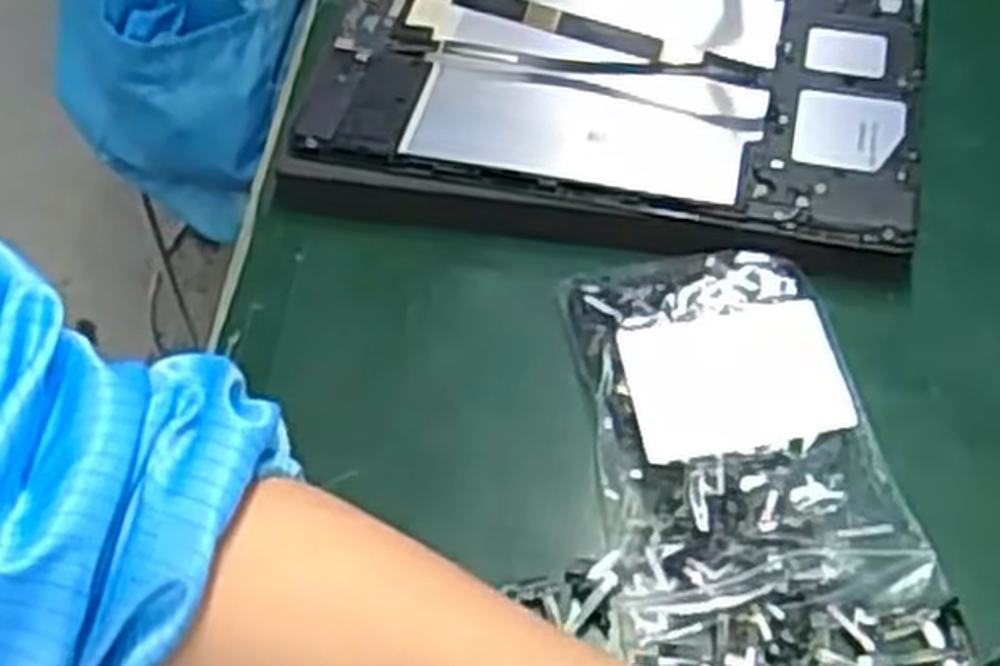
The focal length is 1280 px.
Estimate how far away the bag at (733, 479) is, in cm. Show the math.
Edge pixels: (649, 263), (649, 654)
Physical size ≈ 13.2 cm
Size in the image = 654 − 263 = 391 px
Distance = focal length × physical size / size in the image = 1280 × 13.2 / 391 = 43.2 cm
